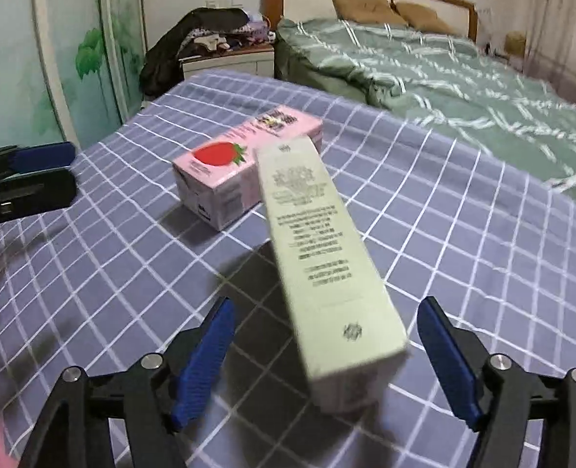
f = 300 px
> How far from the surface at <230, 328> is the pale green carton @ <324, 248>? Not visible? Then just say "null".
Roughly 5 cm in a straight line.
> Where in the image can you see the blue checked tablecloth? Not visible? Then just say "null".
<500, 219>
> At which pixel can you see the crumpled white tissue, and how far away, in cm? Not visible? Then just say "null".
null
> At which pixel can you see a pink strawberry milk carton, and how far away, in cm? Not visible? Then just say "null".
<243, 165>, 19 cm
